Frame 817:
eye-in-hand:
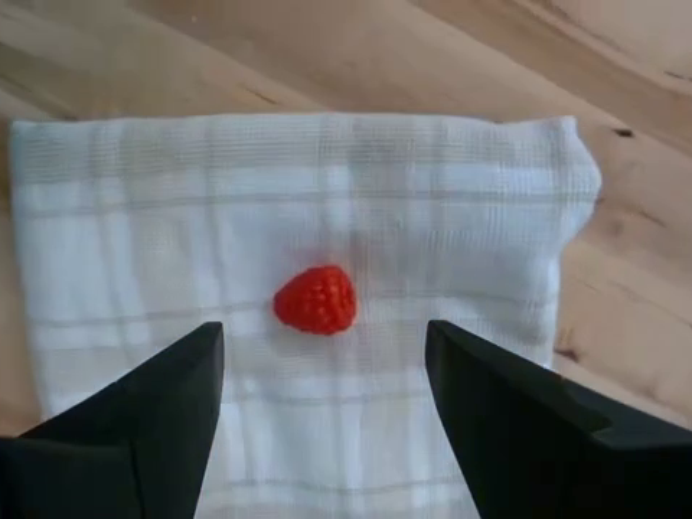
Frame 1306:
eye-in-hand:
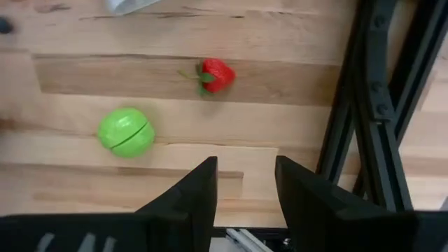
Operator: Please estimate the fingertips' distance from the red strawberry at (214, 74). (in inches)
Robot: 4.4 inches.
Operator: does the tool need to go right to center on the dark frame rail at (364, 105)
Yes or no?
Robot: yes
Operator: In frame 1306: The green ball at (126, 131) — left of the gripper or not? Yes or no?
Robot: yes
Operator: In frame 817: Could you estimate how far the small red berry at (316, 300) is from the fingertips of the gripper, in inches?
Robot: Around 1.8 inches, I'd say.
